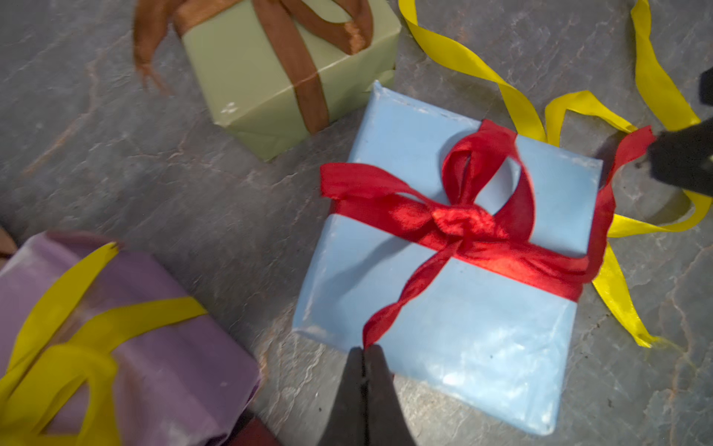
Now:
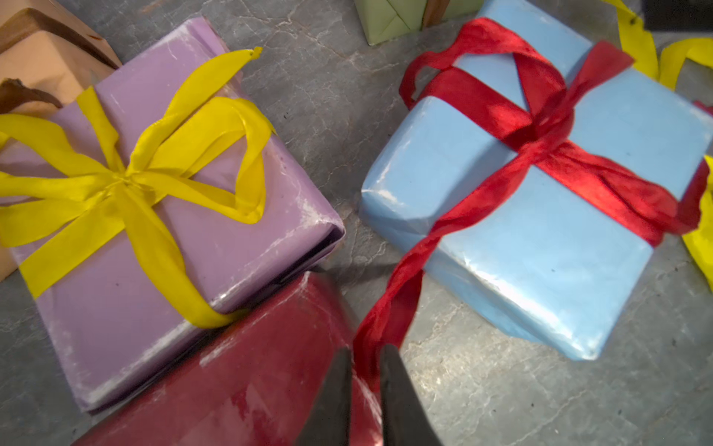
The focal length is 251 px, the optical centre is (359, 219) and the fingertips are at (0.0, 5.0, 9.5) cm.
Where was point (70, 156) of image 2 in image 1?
out of view
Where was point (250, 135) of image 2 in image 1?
[93, 382]
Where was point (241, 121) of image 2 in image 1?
[83, 367]
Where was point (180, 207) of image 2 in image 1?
out of view
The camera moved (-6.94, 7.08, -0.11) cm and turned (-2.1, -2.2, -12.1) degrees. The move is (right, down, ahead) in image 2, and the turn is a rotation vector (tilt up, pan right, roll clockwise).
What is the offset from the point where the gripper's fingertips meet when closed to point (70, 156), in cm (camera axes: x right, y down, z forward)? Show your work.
Match in image 1: out of view, so can't triangulate
Depth ~ 11.4 cm
Right of the camera ~ -13.2 cm
Down from the camera ~ -2.7 cm
Offset = (right, down, depth) - fingertips = (-13.2, -2.7, 11.4) - (0.0, 5.0, 9.5) = (-13.2, -7.7, 1.9) cm
If I closed now, would that point be between the fingertips? no
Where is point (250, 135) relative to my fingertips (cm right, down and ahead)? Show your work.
Match in image 1: (93, 382)
Lens distortion: small, but non-square pixels can throw off triangulation
Depth ~ 11.2 cm
Right of the camera ~ -4.9 cm
Down from the camera ~ -3.5 cm
Offset = (right, down, depth) - fingertips = (-4.9, -3.5, 11.2) - (0.0, 5.0, 9.5) = (-4.9, -8.5, 1.7) cm
If I closed now, would that point be between the fingertips? no
